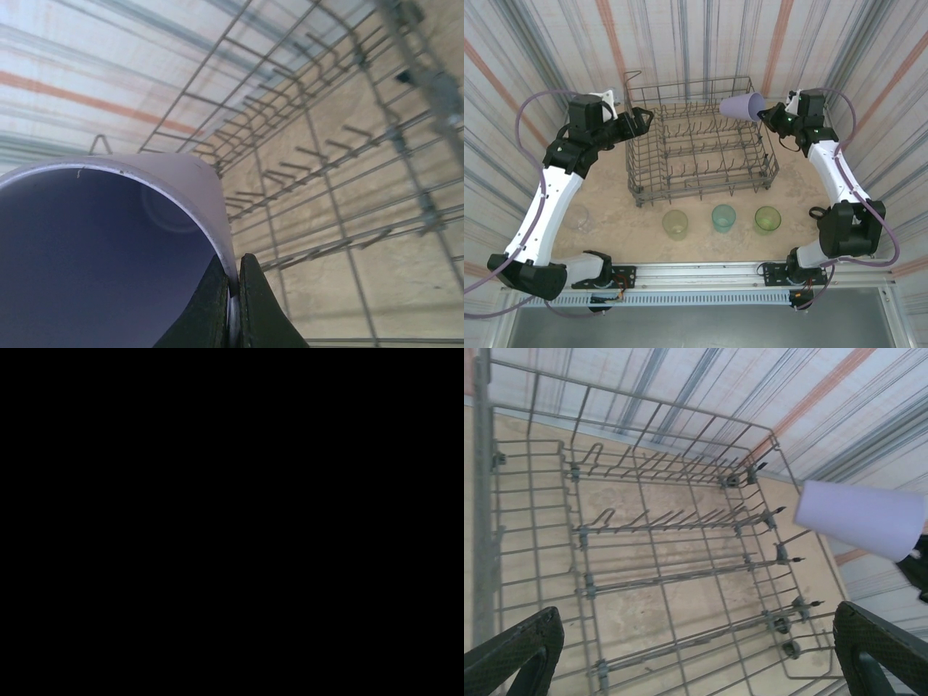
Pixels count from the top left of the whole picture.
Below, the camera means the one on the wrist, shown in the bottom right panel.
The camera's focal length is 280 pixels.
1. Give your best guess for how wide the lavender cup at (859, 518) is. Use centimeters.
Somewhere near 7.2 centimeters.
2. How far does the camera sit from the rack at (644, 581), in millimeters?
Around 446 millimeters.
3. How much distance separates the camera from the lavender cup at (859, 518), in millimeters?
322 millimeters from the camera.
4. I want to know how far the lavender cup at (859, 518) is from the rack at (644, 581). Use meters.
Estimated: 0.311 meters.
